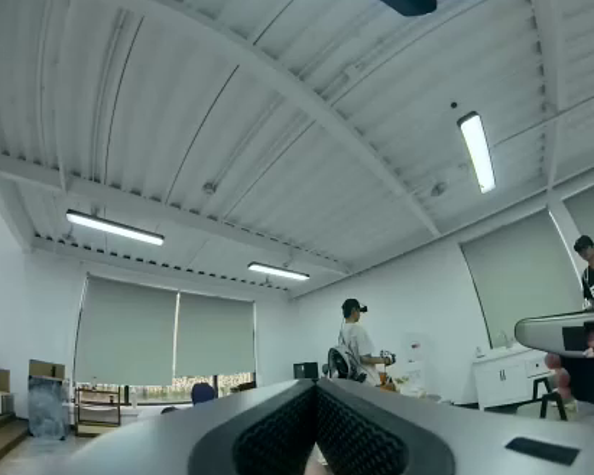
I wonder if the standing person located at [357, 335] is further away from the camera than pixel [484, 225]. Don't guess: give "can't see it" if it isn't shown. No.
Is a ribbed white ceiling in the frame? Yes.
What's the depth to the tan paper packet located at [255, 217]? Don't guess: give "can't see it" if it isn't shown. can't see it
